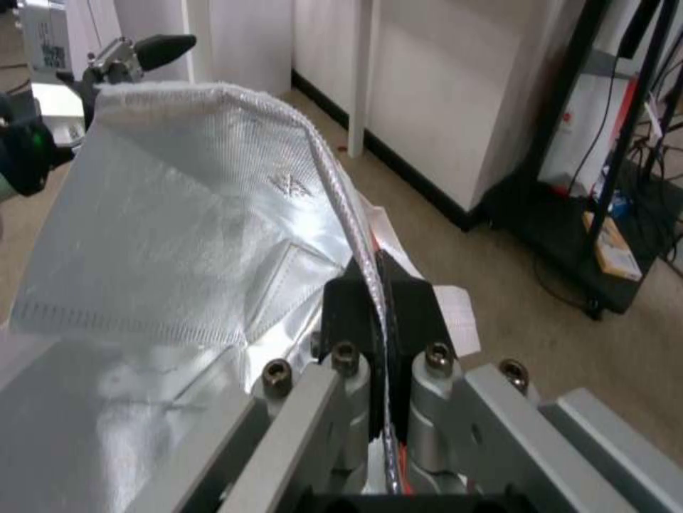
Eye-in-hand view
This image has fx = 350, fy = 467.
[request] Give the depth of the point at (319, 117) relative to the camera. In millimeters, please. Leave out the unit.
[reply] 1373
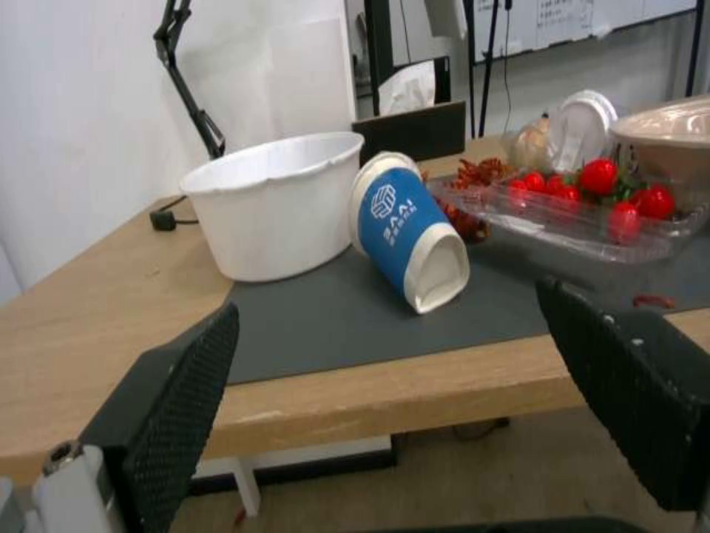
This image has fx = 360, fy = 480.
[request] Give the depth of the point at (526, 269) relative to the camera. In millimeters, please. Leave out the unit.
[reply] 329
